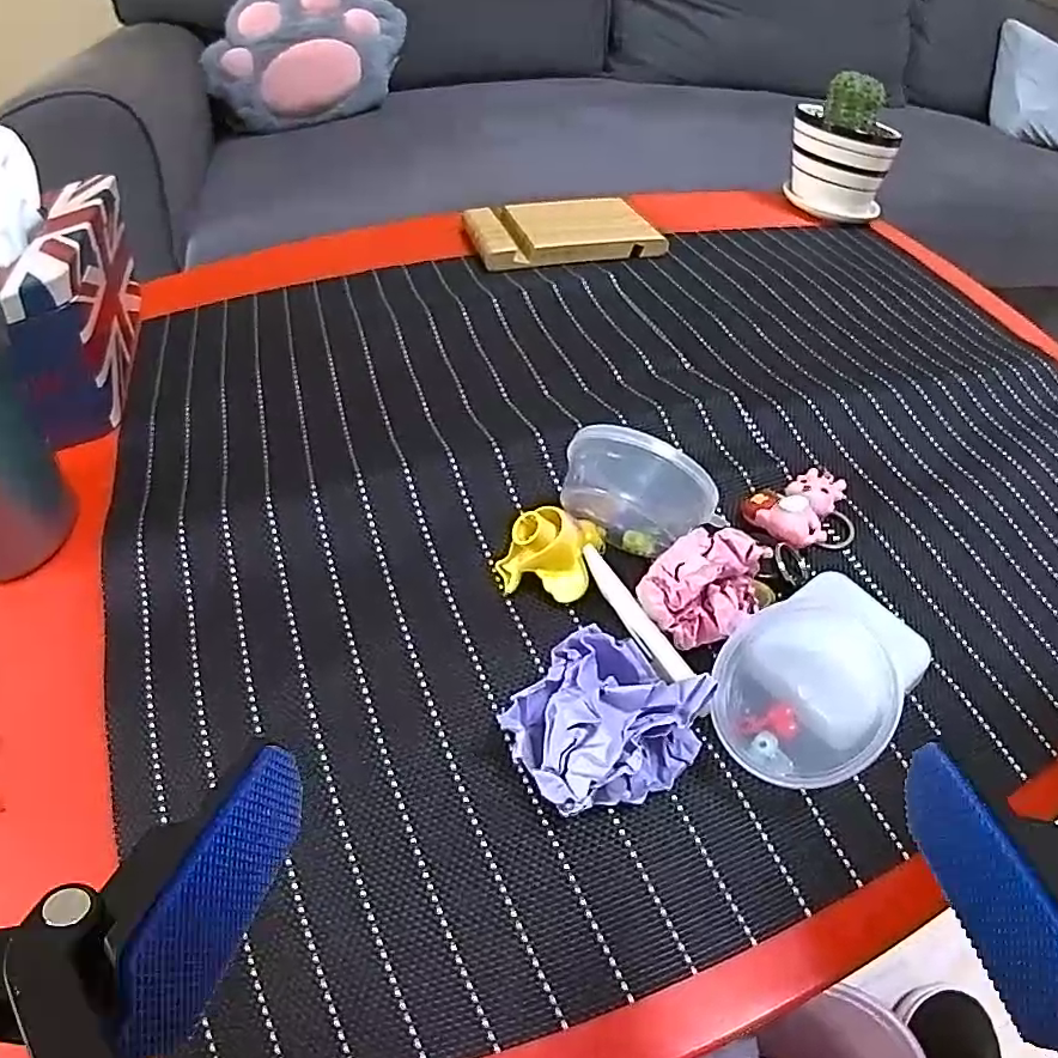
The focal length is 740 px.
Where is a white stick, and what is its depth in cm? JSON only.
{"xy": [639, 621], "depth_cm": 24.4}
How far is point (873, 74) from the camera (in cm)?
116.9
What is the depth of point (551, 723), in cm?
20.8
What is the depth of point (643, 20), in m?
1.02
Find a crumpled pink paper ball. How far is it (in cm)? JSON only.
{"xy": [701, 585], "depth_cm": 23.8}
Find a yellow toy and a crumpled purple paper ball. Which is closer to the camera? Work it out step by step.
Yellow toy: at (543, 555), depth ≈ 26.5 cm
Crumpled purple paper ball: at (603, 735), depth ≈ 20.4 cm
Compare the depths: 20.4 < 26.5
Closer: crumpled purple paper ball
